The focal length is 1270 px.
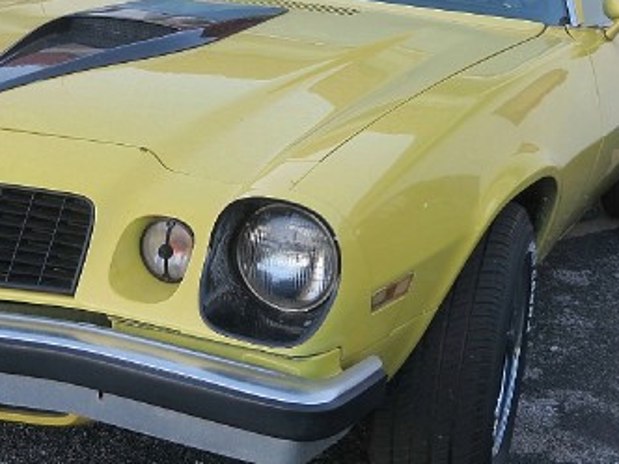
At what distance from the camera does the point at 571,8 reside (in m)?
3.72

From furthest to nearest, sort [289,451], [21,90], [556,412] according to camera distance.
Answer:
[556,412] > [21,90] > [289,451]

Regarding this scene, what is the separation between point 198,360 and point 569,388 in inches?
69.1

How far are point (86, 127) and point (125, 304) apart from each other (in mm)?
423

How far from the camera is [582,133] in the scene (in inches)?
134

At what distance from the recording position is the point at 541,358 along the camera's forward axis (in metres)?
3.91

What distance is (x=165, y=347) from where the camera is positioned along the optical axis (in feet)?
7.36

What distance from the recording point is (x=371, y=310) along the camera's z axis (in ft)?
7.50

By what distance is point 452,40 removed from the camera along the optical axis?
3324 millimetres

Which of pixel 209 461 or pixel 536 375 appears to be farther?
pixel 536 375

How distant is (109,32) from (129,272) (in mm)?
996

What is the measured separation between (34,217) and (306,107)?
2.08 feet

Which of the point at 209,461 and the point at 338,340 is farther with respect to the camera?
the point at 209,461

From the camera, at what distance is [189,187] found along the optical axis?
7.64 ft

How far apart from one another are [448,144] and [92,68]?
82cm

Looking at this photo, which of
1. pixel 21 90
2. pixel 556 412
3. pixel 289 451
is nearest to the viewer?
pixel 289 451

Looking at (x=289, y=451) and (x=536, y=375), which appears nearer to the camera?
(x=289, y=451)

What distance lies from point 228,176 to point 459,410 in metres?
0.70

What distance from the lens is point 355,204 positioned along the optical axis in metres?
2.25

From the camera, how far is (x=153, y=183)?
235 cm

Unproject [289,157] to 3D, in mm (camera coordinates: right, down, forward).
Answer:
(-36, -139, 2373)

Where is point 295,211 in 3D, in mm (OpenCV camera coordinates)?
(-25, -36, 2251)

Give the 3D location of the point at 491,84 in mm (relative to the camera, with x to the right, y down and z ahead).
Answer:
(412, -336, 2920)
